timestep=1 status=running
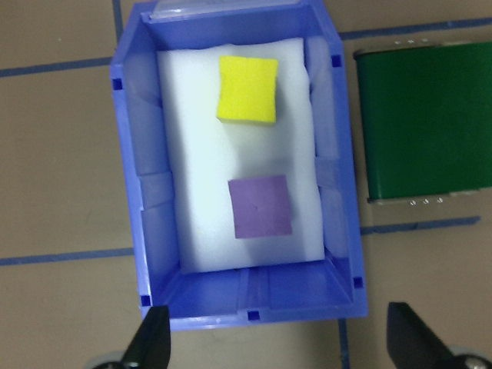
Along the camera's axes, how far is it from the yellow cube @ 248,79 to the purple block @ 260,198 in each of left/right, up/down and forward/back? right 1.2 cm, down 11.7 cm, forward 0.8 cm
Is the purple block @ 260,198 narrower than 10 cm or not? yes
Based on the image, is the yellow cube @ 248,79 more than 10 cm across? no
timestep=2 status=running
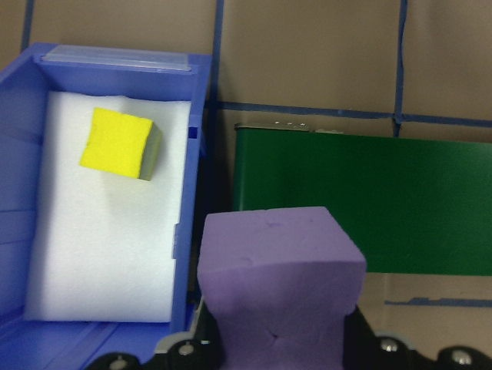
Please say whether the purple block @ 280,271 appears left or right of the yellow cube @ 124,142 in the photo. right
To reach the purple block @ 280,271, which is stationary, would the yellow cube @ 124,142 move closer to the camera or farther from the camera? closer
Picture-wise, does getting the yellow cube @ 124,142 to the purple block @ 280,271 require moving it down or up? down
